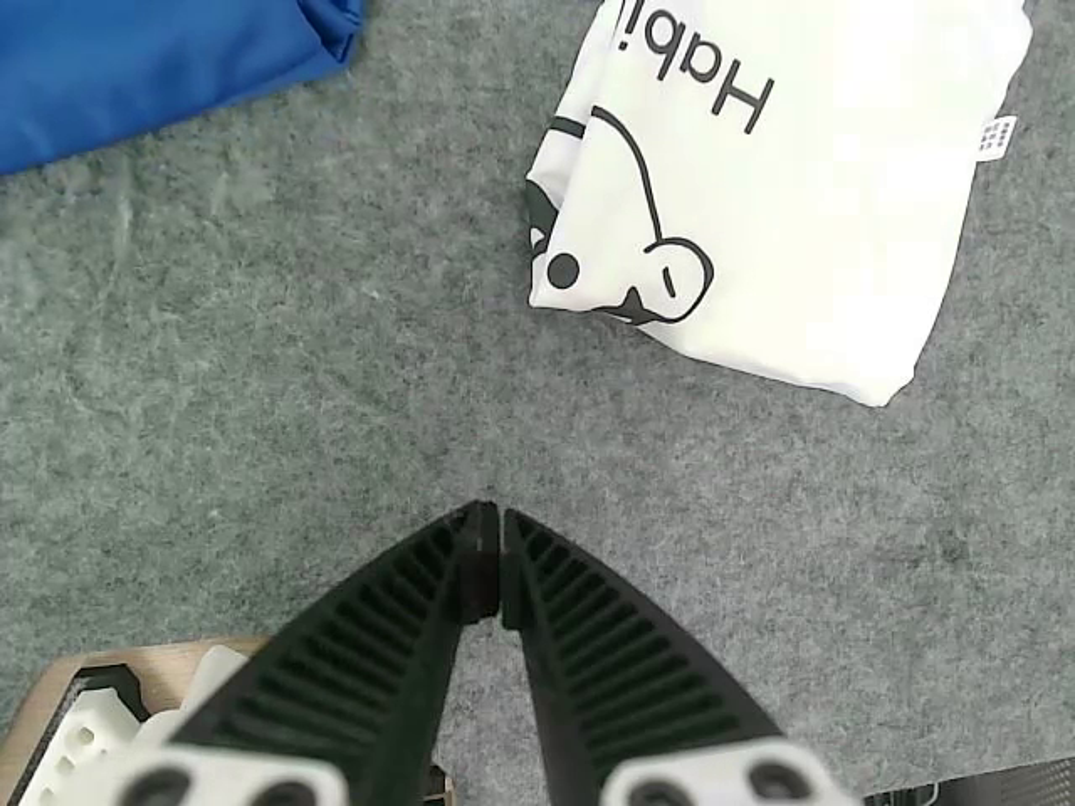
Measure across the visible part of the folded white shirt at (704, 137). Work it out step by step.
Physical size ≈ 14.1 cm
Edge pixels: (561, 99), (966, 209)
Size in the image = √((966 − 561)² + (209 − 99)²) = 420 px
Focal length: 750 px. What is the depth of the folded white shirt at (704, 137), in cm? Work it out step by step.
Distance from the camera = focal length × physical size / size in the image = 750 × 14.1 / 420 = 25.2 cm
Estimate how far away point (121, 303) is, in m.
0.229
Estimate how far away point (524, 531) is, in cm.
13.3
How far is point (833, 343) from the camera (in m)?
0.252
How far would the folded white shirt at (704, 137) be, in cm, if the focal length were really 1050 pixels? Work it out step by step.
Distance from the camera = focal length × physical size / size in the image = 1050 × 14.1 / 420 = 35.2 cm
